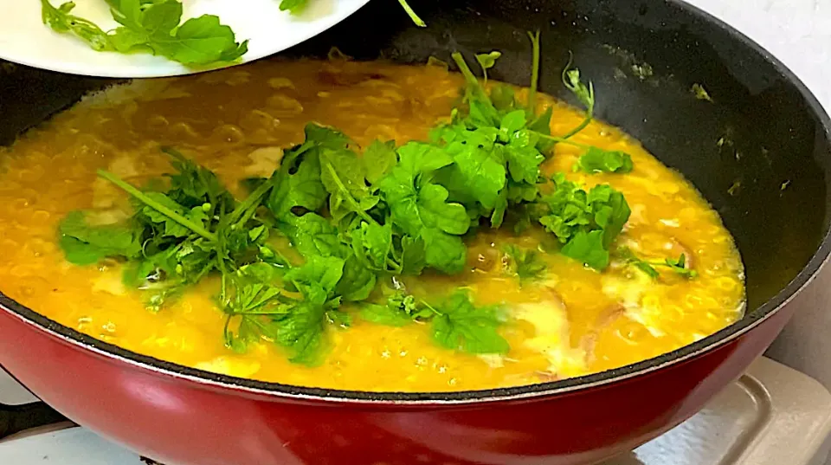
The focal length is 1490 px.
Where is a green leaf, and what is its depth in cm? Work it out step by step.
Pixel: (585, 220)
Opposite edges: (554, 177), (608, 260)
Span in the image = sqrt((608 - 554)^2 + (260 - 177)^2) = 99 px
Real span ≈ 3.3 cm
Depth = focal length * real span / span in the image = 1490 * 3.3 / 99 = 49.7 cm
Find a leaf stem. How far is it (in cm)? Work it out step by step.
Pixel: (158, 206)
Opposite edges: (98, 171), (217, 241)
Span in the image = sqrt((217 - 98)^2 + (241 - 171)^2) = 138 px
Real span ≈ 4.4 cm
Depth = focal length * real span / span in the image = 1490 * 4.4 / 138 = 47.5 cm
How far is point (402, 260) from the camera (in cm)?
46.3
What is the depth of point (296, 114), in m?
0.595
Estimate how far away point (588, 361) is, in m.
0.466
